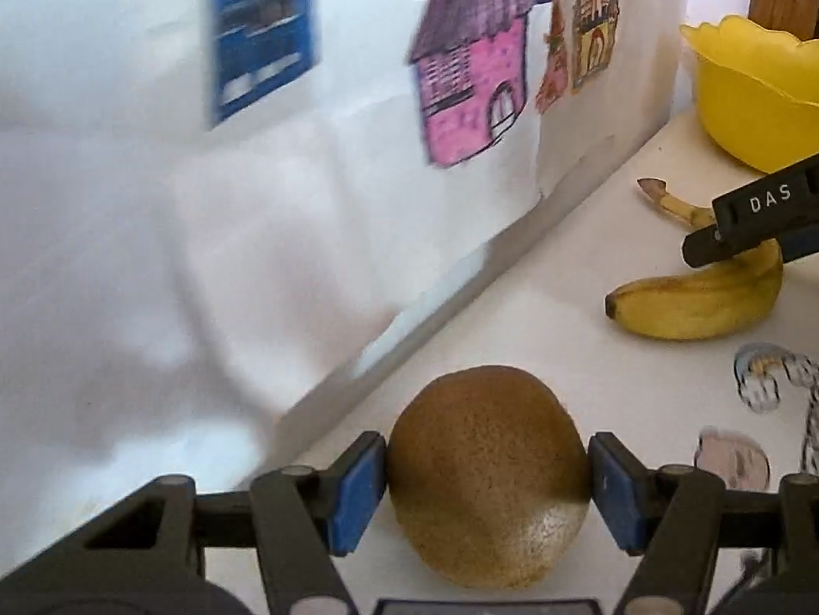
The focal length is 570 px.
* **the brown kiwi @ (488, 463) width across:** 4.9 centimeters
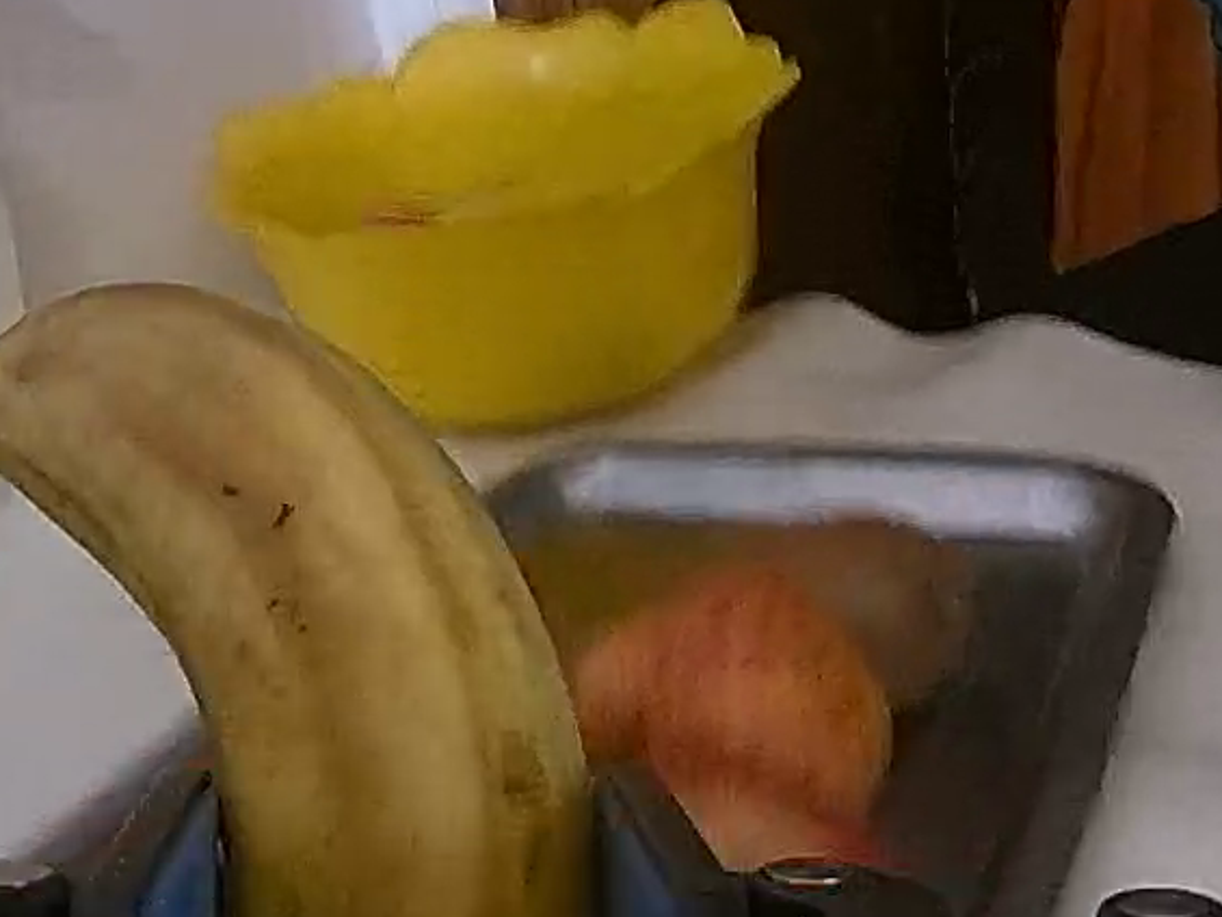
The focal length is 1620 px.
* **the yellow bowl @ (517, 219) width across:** 16.7 centimeters
